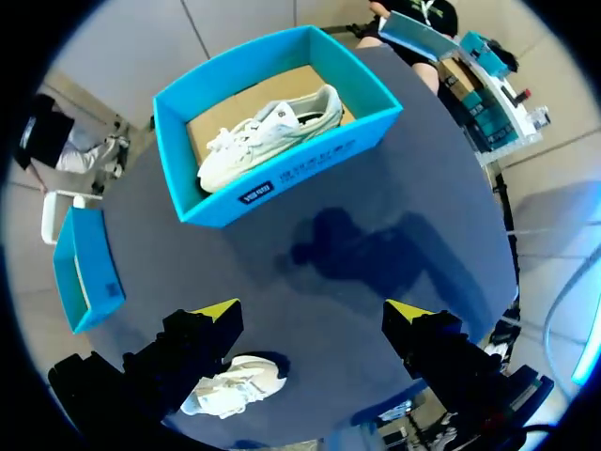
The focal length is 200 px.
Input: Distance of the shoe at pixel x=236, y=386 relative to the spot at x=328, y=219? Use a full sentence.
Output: distance from the spot at x=328, y=219 to the shoe at pixel x=236, y=386 is roughly 37.5 cm
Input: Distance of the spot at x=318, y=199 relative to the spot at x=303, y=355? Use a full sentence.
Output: distance from the spot at x=303, y=355 to the spot at x=318, y=199 is roughly 32.4 cm
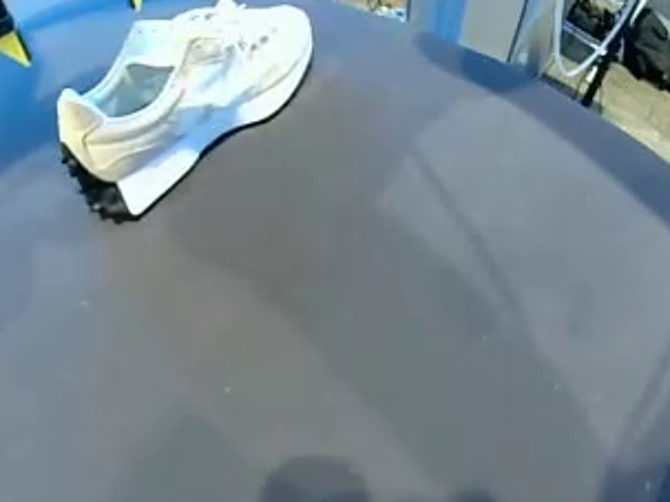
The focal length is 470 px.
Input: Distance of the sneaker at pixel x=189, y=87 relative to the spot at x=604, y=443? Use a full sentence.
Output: distance from the spot at x=604, y=443 to the sneaker at pixel x=189, y=87 is roughly 42.3 cm
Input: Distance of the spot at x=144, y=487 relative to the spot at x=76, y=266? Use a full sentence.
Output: distance from the spot at x=76, y=266 to the spot at x=144, y=487 is roughly 20.0 cm
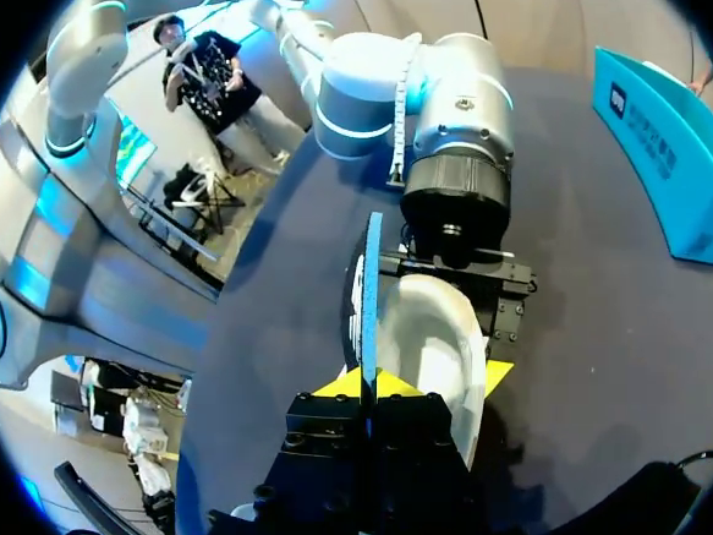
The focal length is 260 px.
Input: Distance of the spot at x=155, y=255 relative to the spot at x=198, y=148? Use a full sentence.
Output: distance from the spot at x=198, y=148 to the spot at x=155, y=255 is roughly 242.6 cm
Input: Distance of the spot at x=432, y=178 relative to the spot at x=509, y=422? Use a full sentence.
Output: distance from the spot at x=509, y=422 to the spot at x=432, y=178 is roughly 19.6 cm
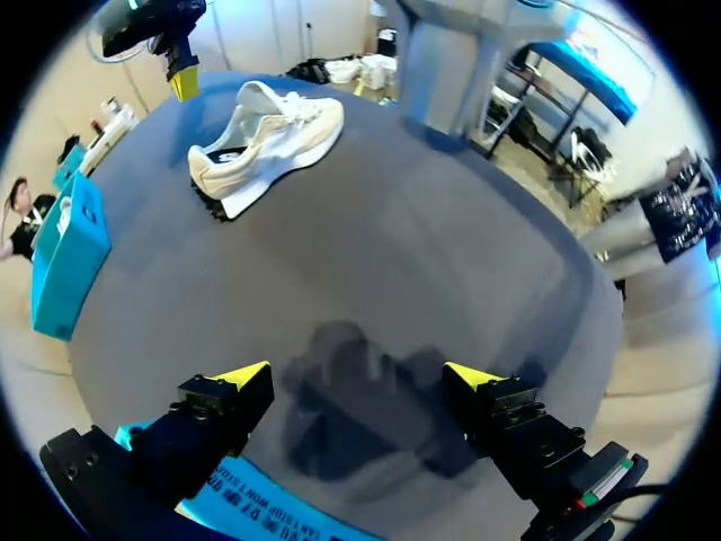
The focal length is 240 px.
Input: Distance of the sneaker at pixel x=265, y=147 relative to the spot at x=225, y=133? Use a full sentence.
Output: distance from the spot at x=225, y=133 to the sneaker at pixel x=265, y=147 is roughly 8.7 cm
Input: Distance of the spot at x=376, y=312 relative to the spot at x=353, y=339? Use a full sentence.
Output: distance from the spot at x=353, y=339 to the spot at x=376, y=312 is roughly 4.3 cm
